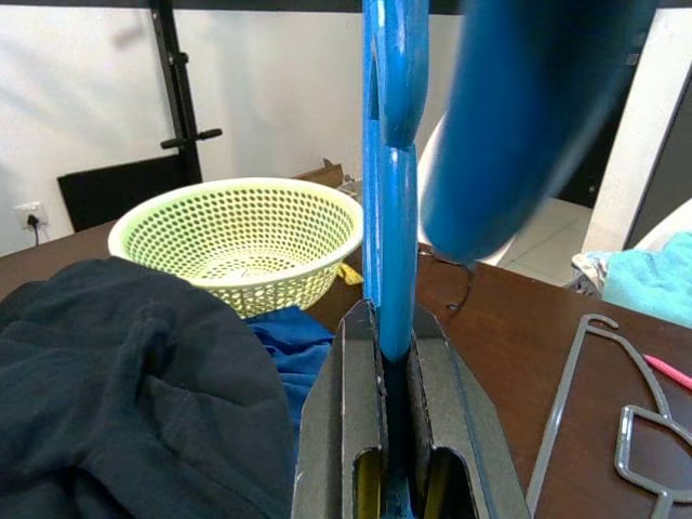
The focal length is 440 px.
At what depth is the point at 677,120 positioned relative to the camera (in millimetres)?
1271

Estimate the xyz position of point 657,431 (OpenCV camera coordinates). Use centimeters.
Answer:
(25.2, 14.2, 34.1)

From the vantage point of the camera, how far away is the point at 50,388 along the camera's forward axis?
21.7 cm

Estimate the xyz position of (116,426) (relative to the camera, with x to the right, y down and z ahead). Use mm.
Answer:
(-104, 79, 196)

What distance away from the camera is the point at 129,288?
1.075ft

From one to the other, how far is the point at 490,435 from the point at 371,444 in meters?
0.02

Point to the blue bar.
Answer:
(388, 215)

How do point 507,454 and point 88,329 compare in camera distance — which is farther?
point 88,329

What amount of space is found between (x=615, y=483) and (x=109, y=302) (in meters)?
0.39

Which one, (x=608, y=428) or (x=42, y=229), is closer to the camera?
(x=608, y=428)

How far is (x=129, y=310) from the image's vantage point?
0.30 meters

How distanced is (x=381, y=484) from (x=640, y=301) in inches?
26.15

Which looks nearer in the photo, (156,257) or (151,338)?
(151,338)

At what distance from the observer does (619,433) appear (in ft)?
1.11

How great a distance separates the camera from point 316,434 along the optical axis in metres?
0.07

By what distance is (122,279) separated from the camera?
339 mm

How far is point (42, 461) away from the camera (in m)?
0.19

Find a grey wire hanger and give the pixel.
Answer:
(606, 369)
